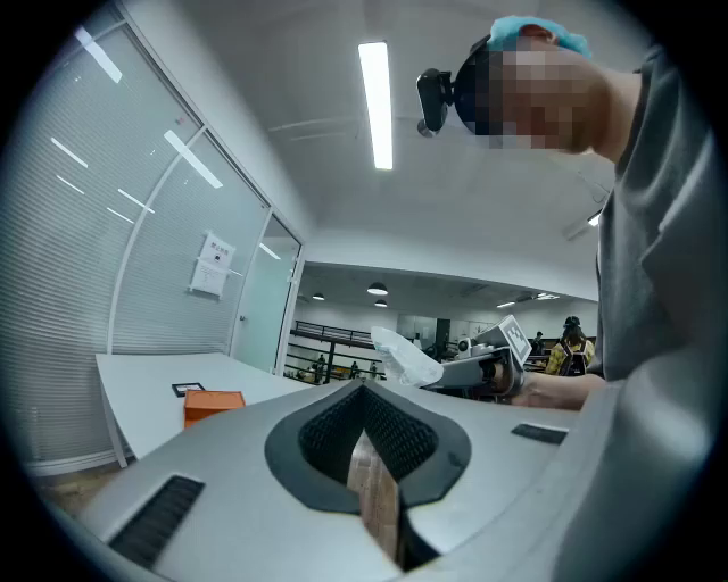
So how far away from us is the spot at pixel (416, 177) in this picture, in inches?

100.2 inches.

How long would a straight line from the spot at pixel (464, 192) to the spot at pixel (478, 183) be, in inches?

11.9 inches.

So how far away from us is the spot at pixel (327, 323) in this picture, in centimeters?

469.4 centimeters.

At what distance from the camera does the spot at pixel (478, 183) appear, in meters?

2.368 meters.

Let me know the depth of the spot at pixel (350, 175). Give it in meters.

2.581 meters.

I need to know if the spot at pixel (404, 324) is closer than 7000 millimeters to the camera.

Yes.

